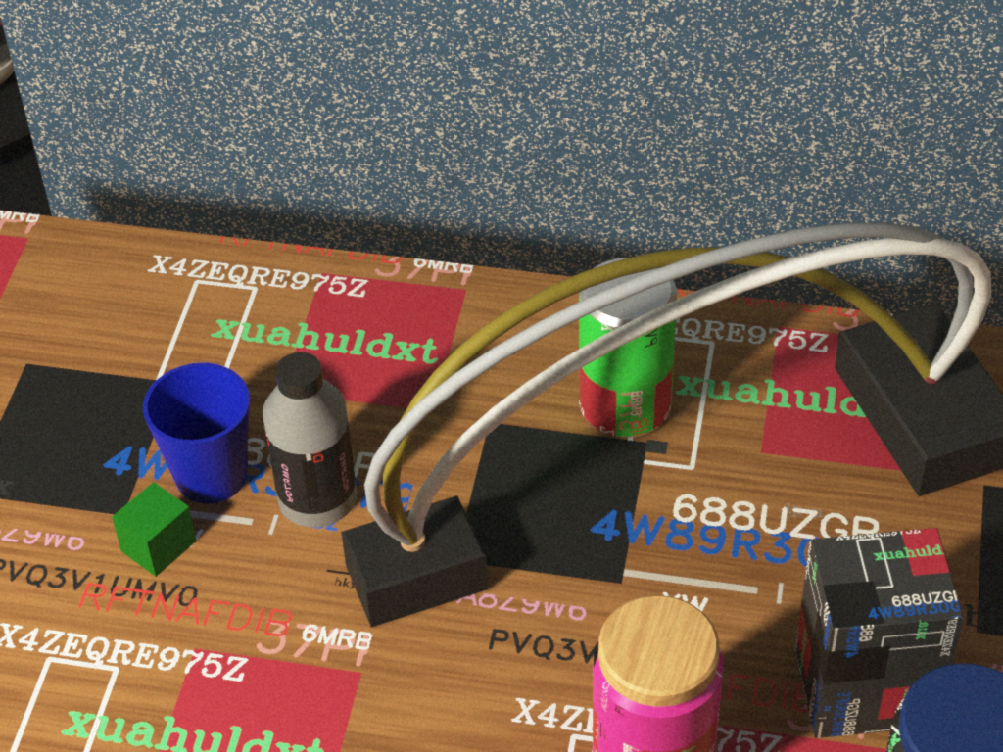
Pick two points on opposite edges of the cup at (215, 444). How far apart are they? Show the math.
Physical span ≈ 9.6 cm
Edge pixels: (179, 367), (237, 491)
Span in pixels = √((237 - 179)² + (491 - 367)²) = 137 px
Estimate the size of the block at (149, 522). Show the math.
Physical span ≈ 5.1 cm
Edge pixels: (130, 501), (179, 556)
Span in pixels = √((179 - 130)² + (556 - 501)²) = 74 px
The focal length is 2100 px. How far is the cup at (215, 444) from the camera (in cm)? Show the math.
Depth = focal length · physical span / span in pixels = 2100 · 9.6 / 137 = 147.2 cm
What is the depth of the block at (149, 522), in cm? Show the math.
Depth = focal length · physical span / span in pixels = 2100 · 5.1 / 74 = 144.7 cm
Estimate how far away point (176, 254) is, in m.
1.632
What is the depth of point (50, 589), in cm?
142.2
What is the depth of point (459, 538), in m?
1.389
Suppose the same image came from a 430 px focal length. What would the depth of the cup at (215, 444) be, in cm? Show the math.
Depth = focal length · physical span / span in pixels = 430 · 9.6 / 137 = 30.1 cm
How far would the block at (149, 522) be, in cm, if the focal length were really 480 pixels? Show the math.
Depth = focal length · physical span / span in pixels = 480 · 5.1 / 74 = 33.1 cm
